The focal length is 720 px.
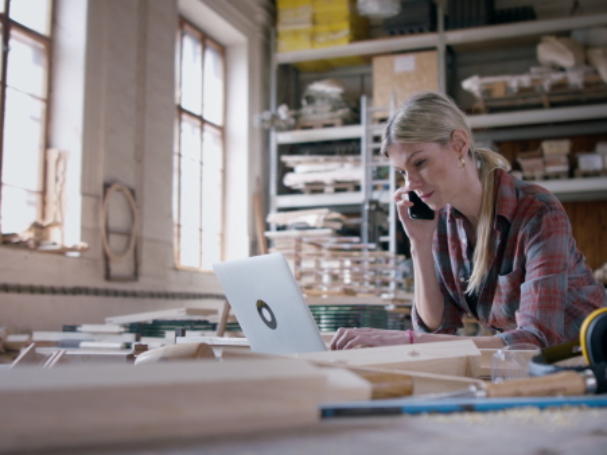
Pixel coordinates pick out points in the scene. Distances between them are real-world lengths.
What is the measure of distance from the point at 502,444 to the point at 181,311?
5058 mm

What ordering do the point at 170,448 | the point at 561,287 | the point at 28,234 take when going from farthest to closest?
the point at 28,234
the point at 561,287
the point at 170,448

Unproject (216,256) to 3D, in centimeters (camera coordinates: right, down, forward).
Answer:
(-123, 41, 1020)

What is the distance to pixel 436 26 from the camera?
1045cm

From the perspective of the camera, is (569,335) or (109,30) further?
(109,30)

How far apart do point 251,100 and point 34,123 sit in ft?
13.1

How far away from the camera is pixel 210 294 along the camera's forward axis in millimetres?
9540

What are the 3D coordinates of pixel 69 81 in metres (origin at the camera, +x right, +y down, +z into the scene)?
(-2.34, -1.46, 7.33)

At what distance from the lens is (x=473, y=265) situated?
2.75 metres

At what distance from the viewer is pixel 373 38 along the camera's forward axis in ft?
37.3

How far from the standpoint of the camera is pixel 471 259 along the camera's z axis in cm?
277

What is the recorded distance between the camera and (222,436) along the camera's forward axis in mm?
746

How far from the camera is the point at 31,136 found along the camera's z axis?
717cm

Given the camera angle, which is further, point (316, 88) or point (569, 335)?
point (316, 88)

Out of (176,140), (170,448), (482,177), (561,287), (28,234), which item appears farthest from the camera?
(176,140)

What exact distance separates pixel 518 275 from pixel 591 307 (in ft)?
0.90

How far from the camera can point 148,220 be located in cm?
820

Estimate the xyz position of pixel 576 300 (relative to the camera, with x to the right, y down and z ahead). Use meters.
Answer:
(0.94, 0.25, 2.46)

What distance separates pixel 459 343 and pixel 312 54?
956 cm

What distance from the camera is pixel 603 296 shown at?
8.40 ft

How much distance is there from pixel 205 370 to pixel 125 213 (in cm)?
726

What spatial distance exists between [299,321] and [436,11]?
30.0 ft

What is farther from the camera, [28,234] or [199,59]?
[199,59]
